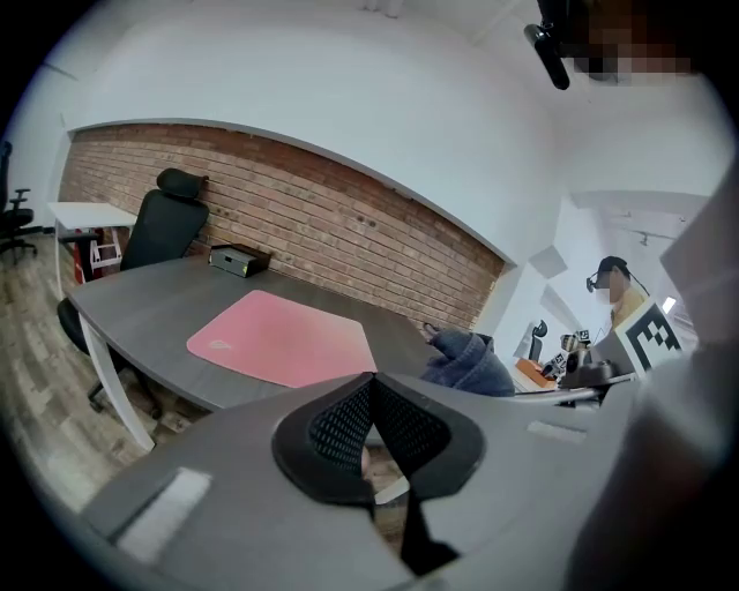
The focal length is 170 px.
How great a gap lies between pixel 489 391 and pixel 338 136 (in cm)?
101.2

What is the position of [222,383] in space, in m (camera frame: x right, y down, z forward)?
(-0.254, 0.162, 0.221)

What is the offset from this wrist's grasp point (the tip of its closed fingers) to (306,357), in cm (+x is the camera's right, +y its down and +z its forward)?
(-16.6, 11.3, 28.4)

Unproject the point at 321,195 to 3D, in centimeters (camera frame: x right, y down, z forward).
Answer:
(-26.8, -50.5, 85.6)

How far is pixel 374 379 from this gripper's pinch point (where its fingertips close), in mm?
9

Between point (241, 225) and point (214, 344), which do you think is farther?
point (241, 225)

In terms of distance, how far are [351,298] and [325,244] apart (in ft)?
1.138

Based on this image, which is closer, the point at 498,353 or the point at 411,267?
the point at 411,267

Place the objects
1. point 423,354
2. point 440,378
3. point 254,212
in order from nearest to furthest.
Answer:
1. point 440,378
2. point 423,354
3. point 254,212

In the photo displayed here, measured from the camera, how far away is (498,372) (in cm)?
11.2

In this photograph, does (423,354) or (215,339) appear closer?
(215,339)

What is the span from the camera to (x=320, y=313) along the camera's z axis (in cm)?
66.1

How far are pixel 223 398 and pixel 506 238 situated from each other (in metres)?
1.454

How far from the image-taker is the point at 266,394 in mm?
251

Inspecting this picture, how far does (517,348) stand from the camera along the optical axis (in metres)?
1.248

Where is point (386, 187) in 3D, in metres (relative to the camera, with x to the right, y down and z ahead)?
(0.085, -0.578, 0.906)

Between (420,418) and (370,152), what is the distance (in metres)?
0.963

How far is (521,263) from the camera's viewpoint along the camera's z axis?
103.6 centimetres

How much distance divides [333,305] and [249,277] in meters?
0.396

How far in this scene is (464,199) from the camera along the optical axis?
848mm

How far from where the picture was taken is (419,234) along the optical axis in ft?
3.317

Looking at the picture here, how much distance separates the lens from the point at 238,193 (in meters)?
0.756

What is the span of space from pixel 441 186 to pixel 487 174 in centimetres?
36.4

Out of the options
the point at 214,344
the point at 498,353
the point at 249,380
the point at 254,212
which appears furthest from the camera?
the point at 498,353

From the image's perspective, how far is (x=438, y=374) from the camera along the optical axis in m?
0.139

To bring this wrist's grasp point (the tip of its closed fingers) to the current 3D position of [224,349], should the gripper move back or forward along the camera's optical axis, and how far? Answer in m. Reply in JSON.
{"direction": "forward", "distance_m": 0.178}

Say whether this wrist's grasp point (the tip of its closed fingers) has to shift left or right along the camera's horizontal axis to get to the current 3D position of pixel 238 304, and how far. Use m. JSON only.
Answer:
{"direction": "left", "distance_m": 0.416}
